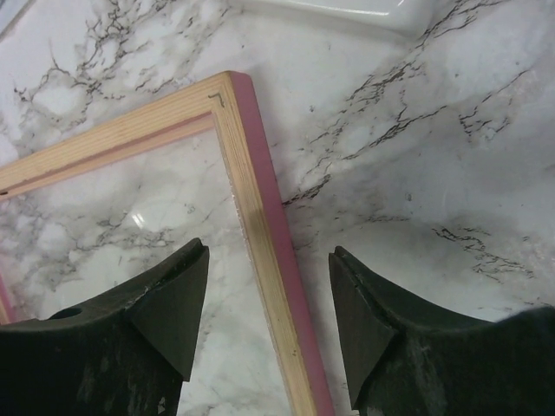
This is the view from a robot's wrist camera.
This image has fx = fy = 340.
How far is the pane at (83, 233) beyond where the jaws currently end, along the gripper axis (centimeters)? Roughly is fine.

Around 7 centimetres

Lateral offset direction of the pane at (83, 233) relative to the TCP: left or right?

Left

